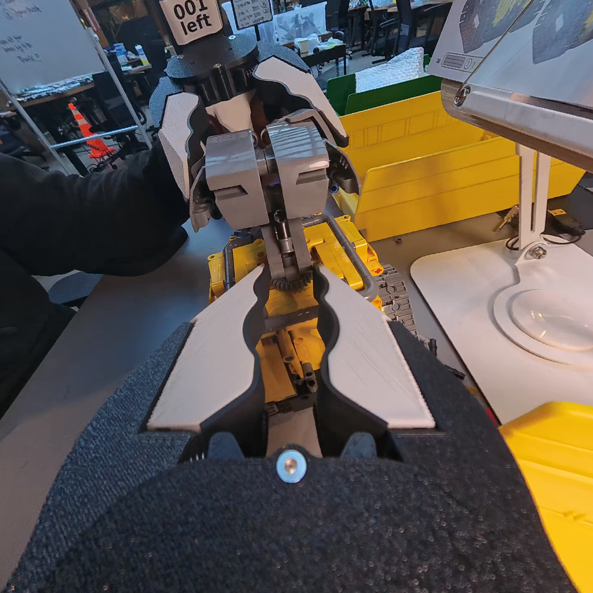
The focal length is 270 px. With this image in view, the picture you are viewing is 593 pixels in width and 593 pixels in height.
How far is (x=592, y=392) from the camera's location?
18.9cm

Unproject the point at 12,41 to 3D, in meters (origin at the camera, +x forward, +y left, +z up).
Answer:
(2.004, 2.161, 1.943)

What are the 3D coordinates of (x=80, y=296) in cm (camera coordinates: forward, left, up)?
(51.2, 41.6, -0.1)

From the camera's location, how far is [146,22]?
4085 mm

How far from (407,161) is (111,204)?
0.341 m

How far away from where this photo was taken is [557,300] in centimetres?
23.5

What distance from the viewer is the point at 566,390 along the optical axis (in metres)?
0.193

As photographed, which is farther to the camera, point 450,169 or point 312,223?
point 450,169

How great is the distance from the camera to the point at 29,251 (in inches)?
12.77

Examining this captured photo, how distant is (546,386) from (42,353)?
0.509 meters

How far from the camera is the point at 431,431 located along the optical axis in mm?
62

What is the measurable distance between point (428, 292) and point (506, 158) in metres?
0.172

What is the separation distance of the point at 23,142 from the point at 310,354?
4.884 m

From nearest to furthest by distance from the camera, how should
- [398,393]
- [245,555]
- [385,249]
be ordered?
[245,555] < [398,393] < [385,249]

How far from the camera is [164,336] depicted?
12.16 inches

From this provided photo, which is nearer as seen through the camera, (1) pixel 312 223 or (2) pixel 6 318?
(1) pixel 312 223

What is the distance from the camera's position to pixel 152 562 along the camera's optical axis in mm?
41

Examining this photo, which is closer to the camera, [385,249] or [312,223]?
[312,223]

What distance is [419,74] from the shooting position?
1.793 ft

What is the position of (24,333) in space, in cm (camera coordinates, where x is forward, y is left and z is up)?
(31.2, 31.8, -4.3)

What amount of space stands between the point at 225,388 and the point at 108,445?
0.027m

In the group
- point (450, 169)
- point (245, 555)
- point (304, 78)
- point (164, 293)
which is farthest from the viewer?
point (164, 293)

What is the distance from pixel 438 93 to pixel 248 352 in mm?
523
